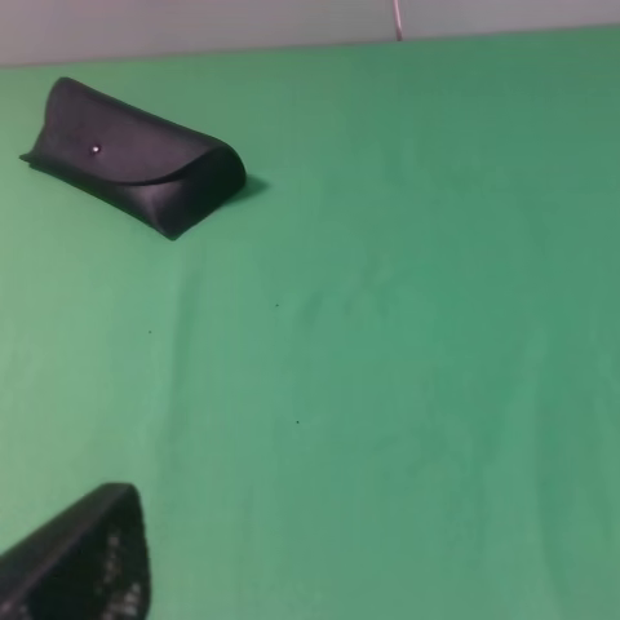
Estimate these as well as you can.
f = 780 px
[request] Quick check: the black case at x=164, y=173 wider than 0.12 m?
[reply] No.
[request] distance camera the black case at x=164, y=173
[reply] 0.522 m.
